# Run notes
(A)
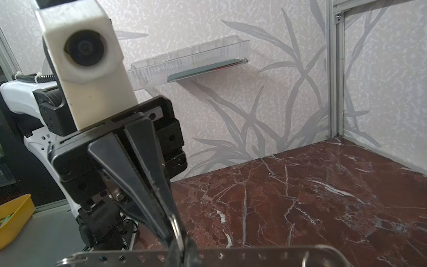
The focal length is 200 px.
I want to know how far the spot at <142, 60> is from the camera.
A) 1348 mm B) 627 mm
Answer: B) 627 mm
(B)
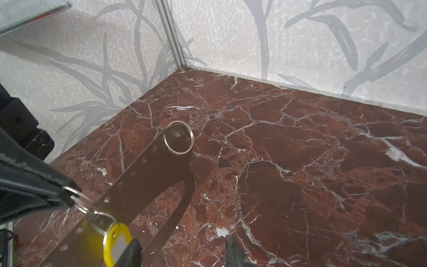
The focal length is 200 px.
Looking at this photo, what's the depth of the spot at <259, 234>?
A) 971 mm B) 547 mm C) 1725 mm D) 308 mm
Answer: D) 308 mm
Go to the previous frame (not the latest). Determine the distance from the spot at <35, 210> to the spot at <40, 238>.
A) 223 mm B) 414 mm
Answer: A) 223 mm
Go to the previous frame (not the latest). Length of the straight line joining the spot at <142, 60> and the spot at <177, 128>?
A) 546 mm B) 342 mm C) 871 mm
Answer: A) 546 mm
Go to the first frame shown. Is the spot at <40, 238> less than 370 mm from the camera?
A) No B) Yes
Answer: A) No
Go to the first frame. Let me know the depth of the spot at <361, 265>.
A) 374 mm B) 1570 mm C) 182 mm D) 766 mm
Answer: A) 374 mm
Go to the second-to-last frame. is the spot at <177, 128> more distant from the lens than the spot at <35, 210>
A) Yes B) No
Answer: B) No
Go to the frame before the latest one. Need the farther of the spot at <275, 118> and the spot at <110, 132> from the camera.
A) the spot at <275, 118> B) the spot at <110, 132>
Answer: A) the spot at <275, 118>
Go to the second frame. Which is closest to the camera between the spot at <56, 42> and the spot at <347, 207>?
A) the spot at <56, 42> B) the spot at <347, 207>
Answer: B) the spot at <347, 207>
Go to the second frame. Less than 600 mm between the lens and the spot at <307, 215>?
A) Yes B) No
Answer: A) Yes
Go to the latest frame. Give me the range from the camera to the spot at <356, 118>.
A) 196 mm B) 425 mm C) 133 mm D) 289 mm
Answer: B) 425 mm
